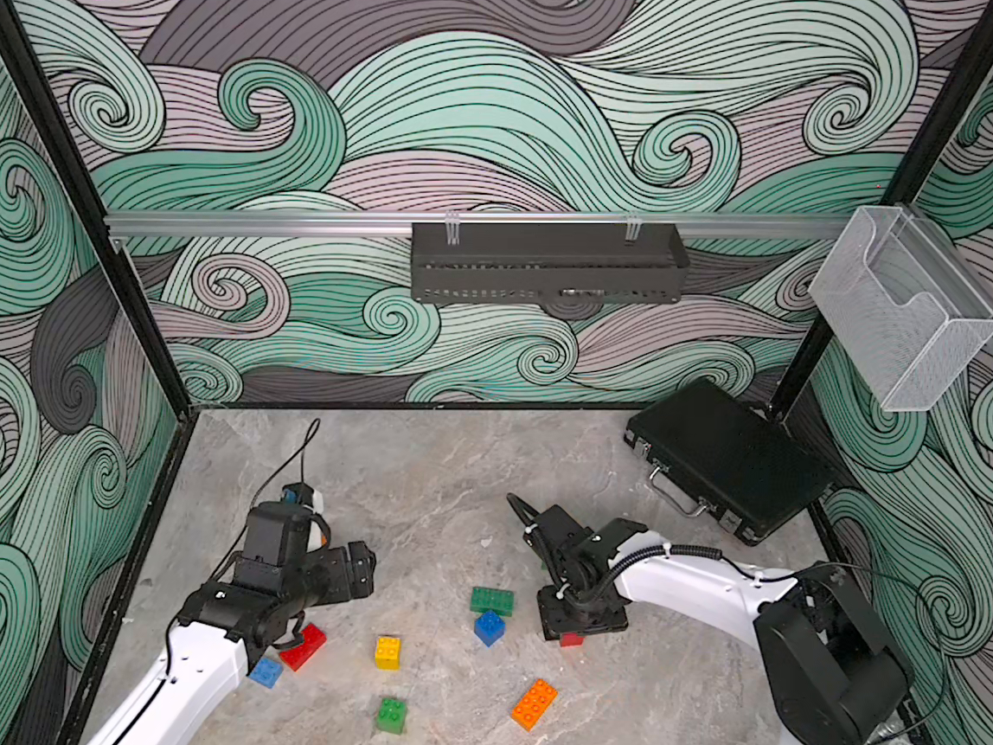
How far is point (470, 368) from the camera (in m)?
1.218
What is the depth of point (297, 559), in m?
0.648
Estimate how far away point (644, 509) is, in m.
1.083
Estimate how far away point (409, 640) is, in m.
0.930
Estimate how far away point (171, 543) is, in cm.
103.8
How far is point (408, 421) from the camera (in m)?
1.220
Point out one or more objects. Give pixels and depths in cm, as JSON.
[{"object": "yellow square lego brick", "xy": [388, 651], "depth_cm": 88.0}, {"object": "green square lego brick", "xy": [390, 715], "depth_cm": 82.1}]
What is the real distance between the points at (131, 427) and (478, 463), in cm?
61.4
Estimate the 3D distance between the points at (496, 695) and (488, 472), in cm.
40.0
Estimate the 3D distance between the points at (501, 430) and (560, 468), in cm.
13.7
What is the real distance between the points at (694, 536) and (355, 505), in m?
0.575
